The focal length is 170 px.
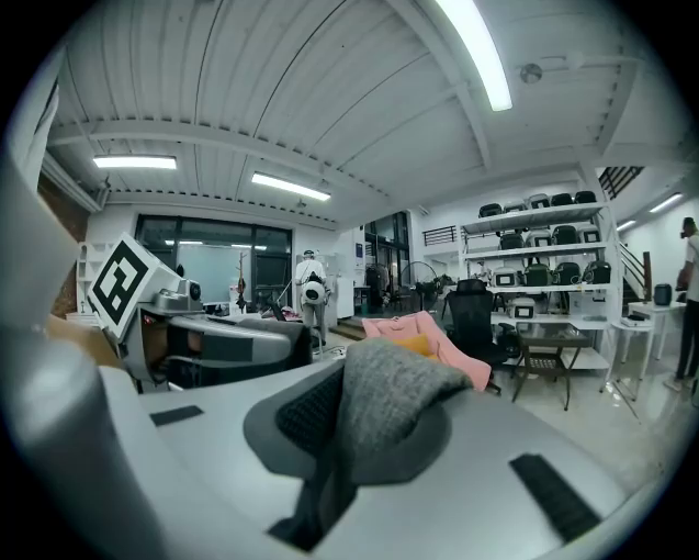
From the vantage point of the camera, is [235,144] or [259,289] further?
[259,289]

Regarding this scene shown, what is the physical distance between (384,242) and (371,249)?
31.63 inches

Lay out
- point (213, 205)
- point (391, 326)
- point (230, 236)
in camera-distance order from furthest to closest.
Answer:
point (230, 236), point (213, 205), point (391, 326)

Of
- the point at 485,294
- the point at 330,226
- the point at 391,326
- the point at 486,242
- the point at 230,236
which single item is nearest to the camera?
the point at 391,326

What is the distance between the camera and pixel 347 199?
3.335 meters

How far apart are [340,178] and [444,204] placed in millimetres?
7208

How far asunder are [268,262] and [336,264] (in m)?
1.709

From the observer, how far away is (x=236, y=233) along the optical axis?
3.402 meters

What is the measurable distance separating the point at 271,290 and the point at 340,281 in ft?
5.785

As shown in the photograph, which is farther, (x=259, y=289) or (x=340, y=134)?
(x=259, y=289)

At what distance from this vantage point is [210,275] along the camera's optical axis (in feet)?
9.959

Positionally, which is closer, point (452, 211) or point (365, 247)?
point (365, 247)

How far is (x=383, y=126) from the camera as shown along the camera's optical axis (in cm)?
148.6

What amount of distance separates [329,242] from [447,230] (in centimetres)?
640.3

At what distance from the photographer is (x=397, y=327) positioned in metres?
1.237

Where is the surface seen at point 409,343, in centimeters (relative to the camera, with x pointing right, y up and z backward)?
(43.3, -45.5, -111.1)

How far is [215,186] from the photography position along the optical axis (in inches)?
88.66

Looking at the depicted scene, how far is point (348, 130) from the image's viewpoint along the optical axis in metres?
1.547

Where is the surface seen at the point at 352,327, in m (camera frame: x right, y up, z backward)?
(0.076, -1.120, -3.796)

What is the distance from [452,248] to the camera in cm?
728.2

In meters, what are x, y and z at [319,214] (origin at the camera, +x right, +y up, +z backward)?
(-0.768, 1.688, -4.085)

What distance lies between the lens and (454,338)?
161.6 centimetres

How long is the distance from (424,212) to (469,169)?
6.447 metres
